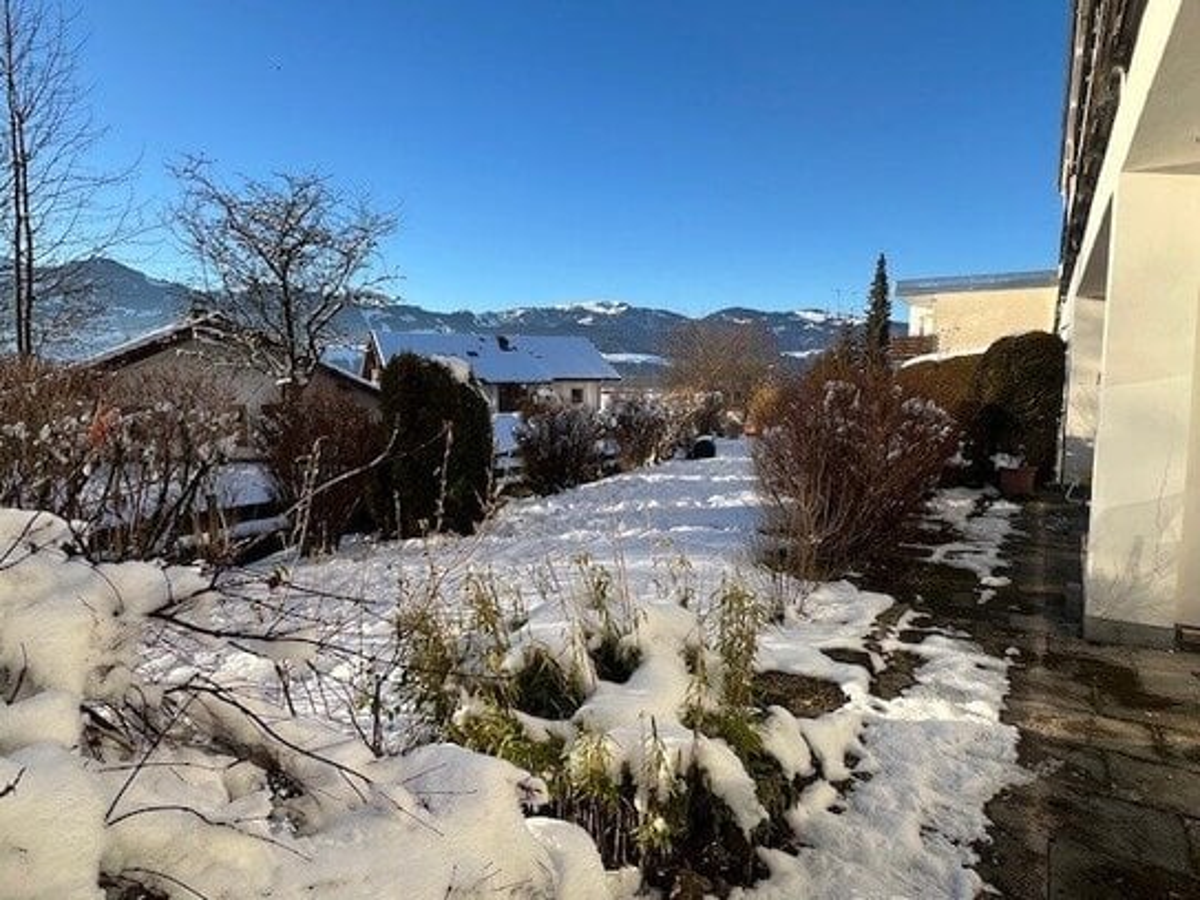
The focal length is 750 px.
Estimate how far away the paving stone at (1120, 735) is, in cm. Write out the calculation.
Endpoints: (1090, 731), (1155, 744)
Actual size ≈ 27.8 cm
Size in pixels = √((1155 − 1090)² + (744 − 731)²) = 66 px
Distance = focal length × actual size / size in pixels = 750 × 27.8 / 66 = 315.9 cm
